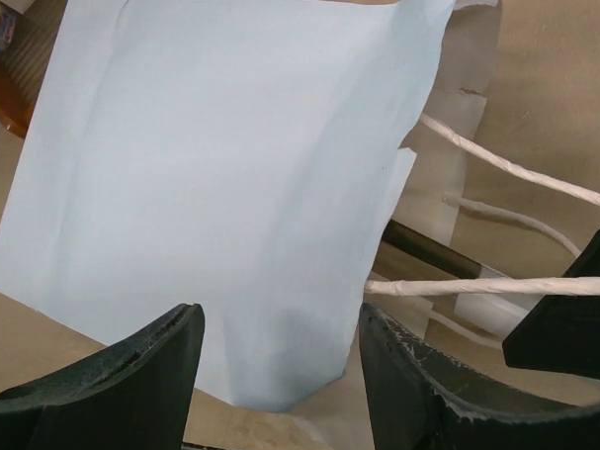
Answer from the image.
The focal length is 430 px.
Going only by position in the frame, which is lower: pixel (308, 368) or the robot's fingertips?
Pixel (308, 368).
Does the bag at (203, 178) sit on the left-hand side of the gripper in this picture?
Yes.
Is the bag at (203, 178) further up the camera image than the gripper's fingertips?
Yes.
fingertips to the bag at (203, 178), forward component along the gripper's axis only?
9.2 cm forward.
